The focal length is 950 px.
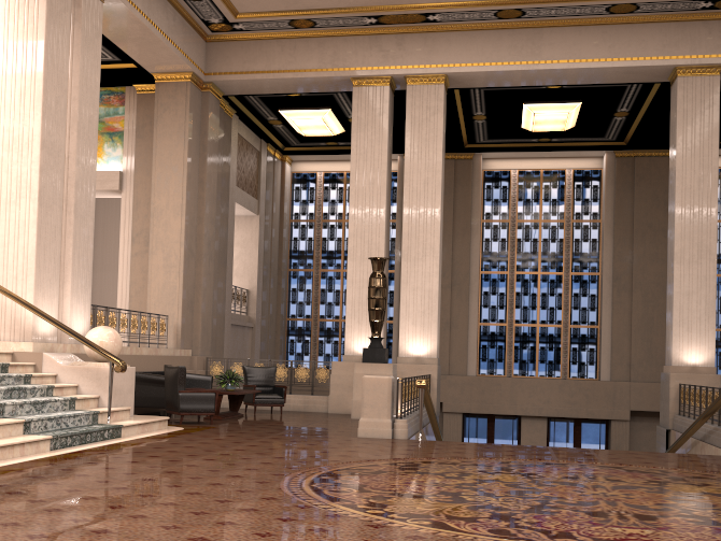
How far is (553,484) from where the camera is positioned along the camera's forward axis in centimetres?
825

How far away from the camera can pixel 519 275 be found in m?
24.8

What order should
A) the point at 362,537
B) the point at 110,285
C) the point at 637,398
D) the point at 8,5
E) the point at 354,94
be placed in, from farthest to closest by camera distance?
the point at 110,285
the point at 637,398
the point at 354,94
the point at 8,5
the point at 362,537

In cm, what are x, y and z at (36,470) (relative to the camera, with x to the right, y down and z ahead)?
(-269, 166, 762)

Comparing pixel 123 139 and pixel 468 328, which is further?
pixel 468 328

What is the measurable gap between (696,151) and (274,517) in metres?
13.5

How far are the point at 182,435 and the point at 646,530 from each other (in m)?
6.81

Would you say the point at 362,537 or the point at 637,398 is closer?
the point at 362,537

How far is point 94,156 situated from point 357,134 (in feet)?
19.4

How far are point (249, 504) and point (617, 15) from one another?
13.7m

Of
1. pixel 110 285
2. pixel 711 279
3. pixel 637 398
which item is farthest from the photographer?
pixel 110 285

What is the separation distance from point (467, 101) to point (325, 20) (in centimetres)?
404

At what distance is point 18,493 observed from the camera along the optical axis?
251 inches

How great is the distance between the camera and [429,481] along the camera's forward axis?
8.10m

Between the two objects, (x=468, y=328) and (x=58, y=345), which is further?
(x=468, y=328)

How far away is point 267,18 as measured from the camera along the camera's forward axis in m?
17.7

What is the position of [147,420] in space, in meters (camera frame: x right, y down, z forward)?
(-2.71, 1.91, 11.85)

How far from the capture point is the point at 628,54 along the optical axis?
17416 millimetres

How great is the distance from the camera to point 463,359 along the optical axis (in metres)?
24.1

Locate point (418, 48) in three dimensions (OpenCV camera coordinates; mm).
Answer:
(1048, -4095, 17979)

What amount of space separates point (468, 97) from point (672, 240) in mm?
5227

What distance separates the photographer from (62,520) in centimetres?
544

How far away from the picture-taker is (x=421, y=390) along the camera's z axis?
12.3m
